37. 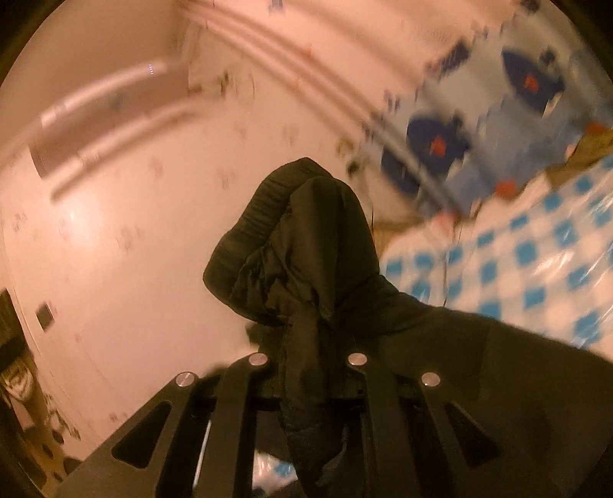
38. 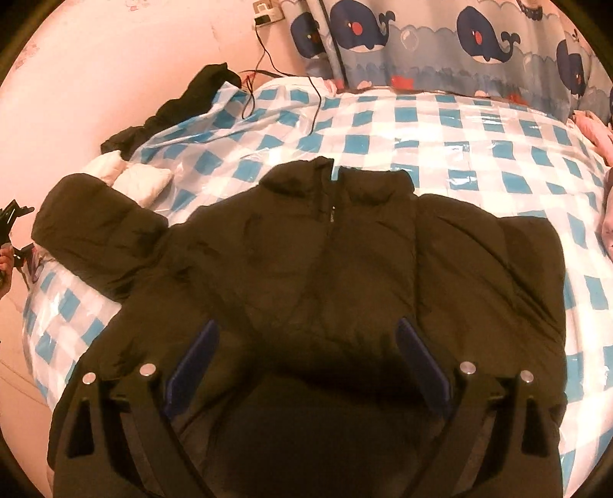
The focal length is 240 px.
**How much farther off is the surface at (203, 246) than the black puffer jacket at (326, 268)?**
The difference in camera distance, the surface at (203, 246) minus the black puffer jacket at (326, 268), is 59 millimeters.

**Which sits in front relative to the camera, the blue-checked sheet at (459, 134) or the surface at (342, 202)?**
Looking at the blue-checked sheet at (459, 134) and the surface at (342, 202), the camera sits closer to the surface at (342, 202).

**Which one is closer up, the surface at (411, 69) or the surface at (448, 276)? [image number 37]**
Between the surface at (411, 69) and the surface at (448, 276), the one more in the foreground is the surface at (448, 276).

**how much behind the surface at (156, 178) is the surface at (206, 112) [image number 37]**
Seen from the camera, the surface at (206, 112) lies further off than the surface at (156, 178) by about 216 millimeters.

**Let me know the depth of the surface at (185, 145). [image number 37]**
The distance between the lens and the surface at (185, 145) is 903 millimeters.

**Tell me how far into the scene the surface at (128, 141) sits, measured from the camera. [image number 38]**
Measured from the camera, the surface at (128, 141) is 488 millimeters away.

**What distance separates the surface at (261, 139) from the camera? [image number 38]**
Measured from the camera, the surface at (261, 139) is 569 millimeters away.

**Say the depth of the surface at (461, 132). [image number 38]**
As far as I can tell, the surface at (461, 132) is 405 millimeters from the camera.

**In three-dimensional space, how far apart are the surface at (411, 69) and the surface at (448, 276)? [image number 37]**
Between the surface at (411, 69) and the surface at (448, 276), the distance is 742 millimeters.

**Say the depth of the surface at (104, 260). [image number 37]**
The surface at (104, 260) is at a depth of 608 millimeters.

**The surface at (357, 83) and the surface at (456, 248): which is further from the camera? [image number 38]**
Of the pair the surface at (357, 83) and the surface at (456, 248), the one farther out is the surface at (357, 83).

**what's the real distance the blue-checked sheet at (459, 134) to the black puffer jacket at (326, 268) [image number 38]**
The distance separating the blue-checked sheet at (459, 134) and the black puffer jacket at (326, 268) is roughly 474 millimeters.

